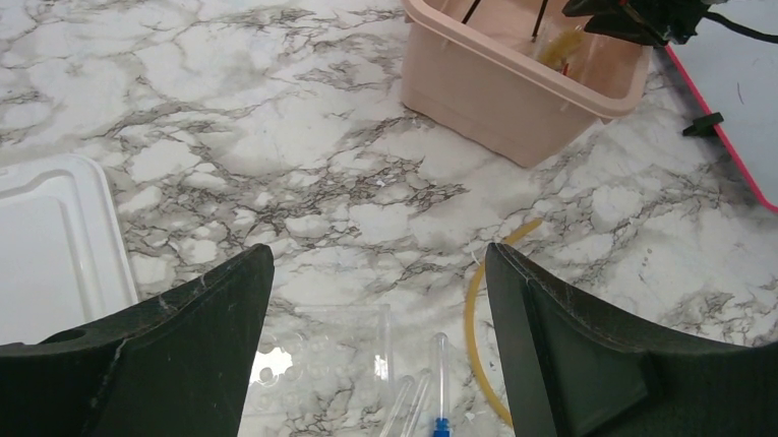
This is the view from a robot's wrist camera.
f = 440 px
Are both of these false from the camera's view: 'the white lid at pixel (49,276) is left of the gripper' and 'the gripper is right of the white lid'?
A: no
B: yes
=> A: no
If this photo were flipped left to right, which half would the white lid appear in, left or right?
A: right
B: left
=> A: right
